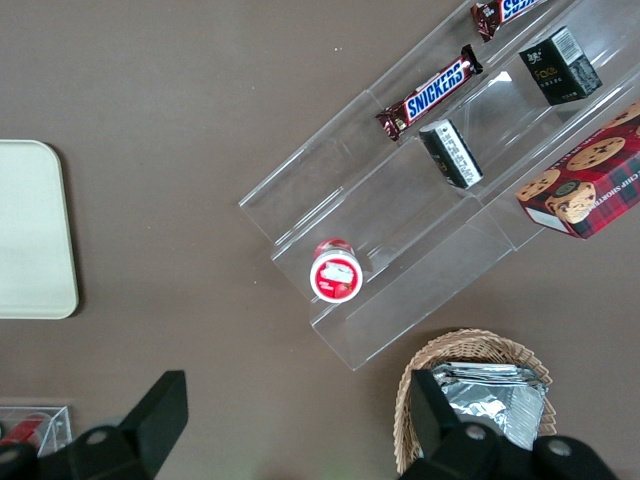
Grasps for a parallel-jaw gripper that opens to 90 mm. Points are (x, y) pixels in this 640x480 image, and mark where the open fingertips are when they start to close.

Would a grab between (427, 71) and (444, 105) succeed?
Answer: Yes

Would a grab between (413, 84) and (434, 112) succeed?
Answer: No

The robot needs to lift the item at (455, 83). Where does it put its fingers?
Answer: [[411, 70], [449, 115]]

